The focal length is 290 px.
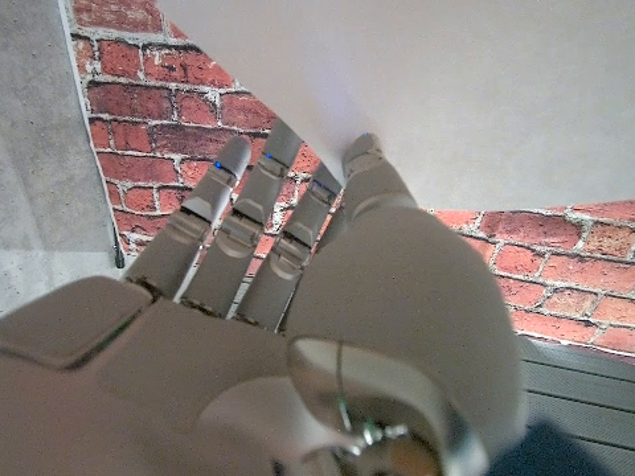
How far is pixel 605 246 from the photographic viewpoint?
655mm

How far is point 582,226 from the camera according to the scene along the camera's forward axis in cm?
64.3

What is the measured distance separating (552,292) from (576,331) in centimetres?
11.1

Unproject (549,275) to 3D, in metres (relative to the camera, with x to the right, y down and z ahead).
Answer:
(0.472, 0.074, 0.680)

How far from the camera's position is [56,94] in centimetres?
50.3

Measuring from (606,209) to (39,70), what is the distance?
1067mm

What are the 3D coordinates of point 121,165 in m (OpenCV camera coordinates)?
(-0.443, -0.150, 0.607)

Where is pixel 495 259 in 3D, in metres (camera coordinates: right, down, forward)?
(0.365, 0.044, 0.673)

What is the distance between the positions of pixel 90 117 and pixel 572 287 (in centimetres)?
106.6

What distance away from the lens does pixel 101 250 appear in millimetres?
651

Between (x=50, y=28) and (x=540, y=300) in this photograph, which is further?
(x=540, y=300)

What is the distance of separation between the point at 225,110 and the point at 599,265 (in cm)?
79.8

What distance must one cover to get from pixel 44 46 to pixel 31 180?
0.735 feet

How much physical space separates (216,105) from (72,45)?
11.92 inches

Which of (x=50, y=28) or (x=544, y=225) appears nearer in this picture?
(x=50, y=28)

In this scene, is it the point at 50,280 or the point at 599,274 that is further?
the point at 599,274

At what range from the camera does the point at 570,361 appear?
427 mm

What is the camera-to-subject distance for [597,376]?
415 millimetres

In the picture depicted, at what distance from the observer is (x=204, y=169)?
0.611m

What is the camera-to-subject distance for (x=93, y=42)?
0.521 metres

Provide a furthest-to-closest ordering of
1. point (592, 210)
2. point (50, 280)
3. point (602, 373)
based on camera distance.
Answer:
point (592, 210), point (50, 280), point (602, 373)

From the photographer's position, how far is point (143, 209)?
0.644 metres

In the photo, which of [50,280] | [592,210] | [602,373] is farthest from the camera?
[592,210]
